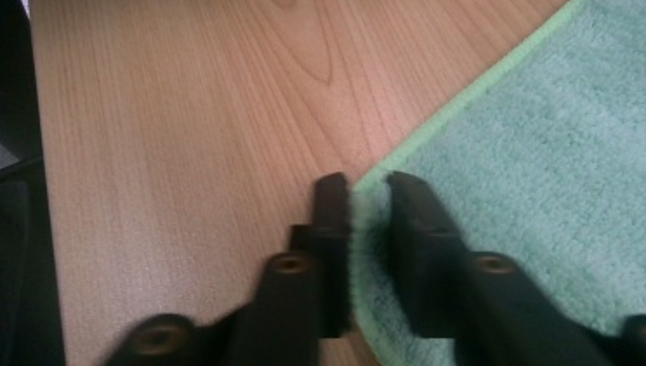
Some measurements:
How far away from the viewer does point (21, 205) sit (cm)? 16.2
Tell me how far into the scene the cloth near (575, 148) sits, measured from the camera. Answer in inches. 4.8
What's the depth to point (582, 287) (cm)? 10.5
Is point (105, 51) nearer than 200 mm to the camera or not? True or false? True
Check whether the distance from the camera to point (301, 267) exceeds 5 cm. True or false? True
